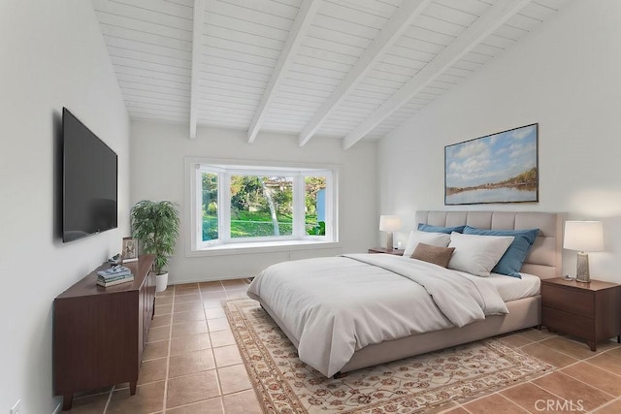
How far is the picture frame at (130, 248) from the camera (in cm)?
307.4
